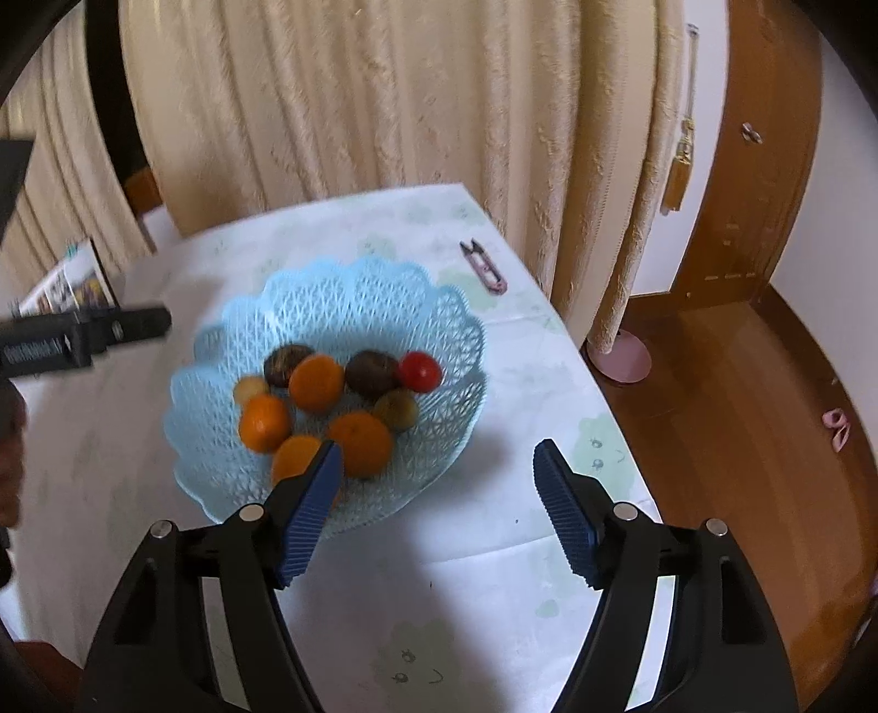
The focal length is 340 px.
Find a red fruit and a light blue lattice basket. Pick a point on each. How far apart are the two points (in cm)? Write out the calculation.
Red fruit: at (420, 370), depth ≈ 20.6 cm
Light blue lattice basket: at (351, 296), depth ≈ 26.4 cm
Difference in the image plane ≈ 8.2 cm
Depth difference = 26.4 − 20.6 = 5.8 cm
Total distance = √(difference in the image plane² + depth difference²) = √(8.2² + 5.8²) = 10.0 cm
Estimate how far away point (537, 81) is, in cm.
49.4
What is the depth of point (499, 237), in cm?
36.9
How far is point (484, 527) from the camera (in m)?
0.171
